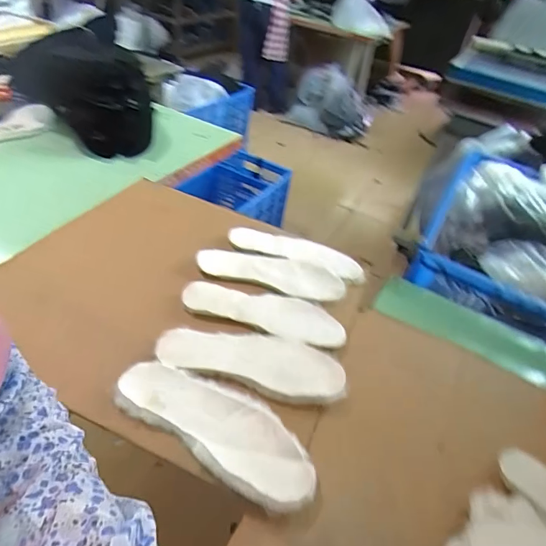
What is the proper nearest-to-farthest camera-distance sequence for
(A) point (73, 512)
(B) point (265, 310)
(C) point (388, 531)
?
(A) point (73, 512)
(C) point (388, 531)
(B) point (265, 310)

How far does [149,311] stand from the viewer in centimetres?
62.6

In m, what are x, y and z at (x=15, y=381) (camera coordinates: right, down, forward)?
(-0.175, 0.074, 0.265)

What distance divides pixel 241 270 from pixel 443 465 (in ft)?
1.465

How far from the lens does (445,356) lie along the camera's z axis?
653mm

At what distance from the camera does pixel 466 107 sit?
1.656m

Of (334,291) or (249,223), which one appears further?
(249,223)

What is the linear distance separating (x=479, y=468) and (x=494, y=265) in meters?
0.482

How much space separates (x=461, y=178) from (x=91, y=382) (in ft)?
3.528

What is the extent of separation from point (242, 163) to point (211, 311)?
132.6 centimetres

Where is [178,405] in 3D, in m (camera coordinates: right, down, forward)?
(-0.125, 0.175, 0.518)

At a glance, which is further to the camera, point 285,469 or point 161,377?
point 161,377

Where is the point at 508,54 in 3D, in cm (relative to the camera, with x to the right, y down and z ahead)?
(100.0, -92.6, 165.7)

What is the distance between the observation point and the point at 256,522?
1.465ft

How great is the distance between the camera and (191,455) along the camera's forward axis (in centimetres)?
48.7

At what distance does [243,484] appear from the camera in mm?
448

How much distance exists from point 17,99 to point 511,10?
1834mm

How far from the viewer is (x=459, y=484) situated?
495 millimetres

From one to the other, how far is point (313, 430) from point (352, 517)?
0.367 feet

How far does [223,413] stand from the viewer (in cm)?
51.6

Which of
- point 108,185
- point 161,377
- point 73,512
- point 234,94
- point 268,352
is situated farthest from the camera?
point 234,94

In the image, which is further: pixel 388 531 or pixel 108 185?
pixel 108 185

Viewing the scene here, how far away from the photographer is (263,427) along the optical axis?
1.685 feet
